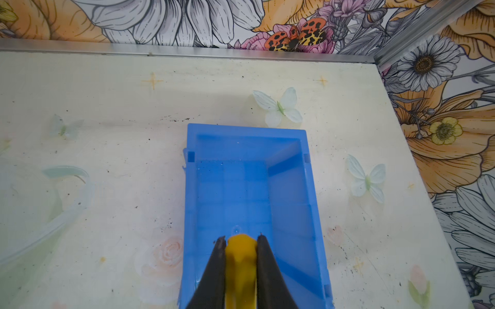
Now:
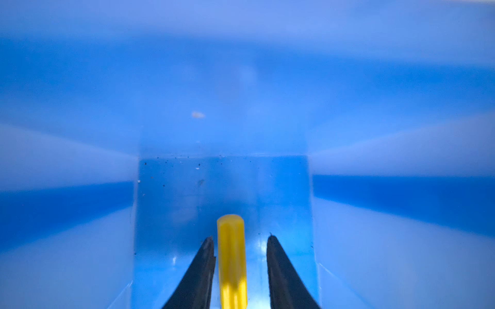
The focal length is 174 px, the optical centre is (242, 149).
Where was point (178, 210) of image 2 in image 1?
[215, 182]
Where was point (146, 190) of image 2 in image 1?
[203, 174]
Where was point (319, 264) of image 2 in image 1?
[272, 205]
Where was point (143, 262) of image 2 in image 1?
[202, 202]
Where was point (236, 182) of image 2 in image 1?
[238, 172]
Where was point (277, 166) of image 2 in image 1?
[255, 165]
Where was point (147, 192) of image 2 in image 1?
[203, 174]
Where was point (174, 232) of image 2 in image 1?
[214, 190]
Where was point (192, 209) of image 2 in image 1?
[221, 182]
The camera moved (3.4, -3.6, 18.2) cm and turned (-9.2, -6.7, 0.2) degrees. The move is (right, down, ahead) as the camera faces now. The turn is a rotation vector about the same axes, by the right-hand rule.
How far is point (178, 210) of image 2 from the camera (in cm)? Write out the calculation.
In image 1: (215, 182)
Lens distortion: small
With the camera's turn undone = (215, 182) rotated by (9.2, 6.7, -0.2) degrees = (236, 153)
Shift in x = 236 - 178 = 58 px
Pixels from centre = 236 - 242 = -6 px
Depth = (focal length * move right - pixels from centre * move ahead) / shift = (174 * 3.4 - (-6) * 18.2) / 58 = (591.6 - (-109.2)) / 58 = 700.8 / 58 = 12.1 cm
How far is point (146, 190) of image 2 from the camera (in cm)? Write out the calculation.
In image 1: (203, 174)
Lens distortion: small
With the camera's turn undone = (203, 174) rotated by (9.2, 6.7, -0.2) degrees = (224, 146)
Shift in x = 224 - 146 = 78 px
Pixels from centre = 224 - 242 = -18 px
Depth = (focal length * move right - pixels from centre * move ahead) / shift = (174 * 3.4 - (-18) * 18.2) / 78 = (591.6 - (-327.6)) / 78 = 919.2 / 78 = 11.8 cm
